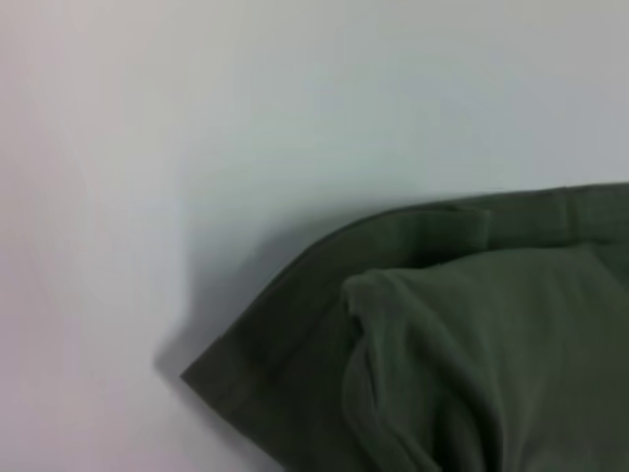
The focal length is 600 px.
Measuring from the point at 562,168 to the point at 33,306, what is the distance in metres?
0.268

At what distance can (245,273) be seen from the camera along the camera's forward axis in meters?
0.225

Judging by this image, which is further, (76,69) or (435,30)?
(435,30)

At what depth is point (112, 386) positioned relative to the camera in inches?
7.71

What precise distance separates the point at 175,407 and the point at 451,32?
0.221m

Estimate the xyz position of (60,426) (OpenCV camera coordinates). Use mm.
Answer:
(-76, 58, 187)

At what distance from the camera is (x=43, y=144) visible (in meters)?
0.198

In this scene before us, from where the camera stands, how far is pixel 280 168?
24.0 centimetres

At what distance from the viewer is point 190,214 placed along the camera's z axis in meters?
0.218

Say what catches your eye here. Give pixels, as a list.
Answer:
- shirt (471, 355)

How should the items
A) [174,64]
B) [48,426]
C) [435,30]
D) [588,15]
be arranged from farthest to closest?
[588,15] > [435,30] > [174,64] > [48,426]

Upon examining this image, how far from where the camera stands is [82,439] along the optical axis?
0.189 metres

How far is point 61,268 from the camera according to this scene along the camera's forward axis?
19.4 centimetres

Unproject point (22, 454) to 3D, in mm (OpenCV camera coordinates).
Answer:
(-85, 64, 180)

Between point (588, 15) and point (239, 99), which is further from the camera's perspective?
point (588, 15)

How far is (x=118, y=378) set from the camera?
0.647 ft

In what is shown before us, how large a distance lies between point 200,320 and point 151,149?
0.208ft

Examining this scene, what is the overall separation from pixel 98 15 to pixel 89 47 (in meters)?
0.012
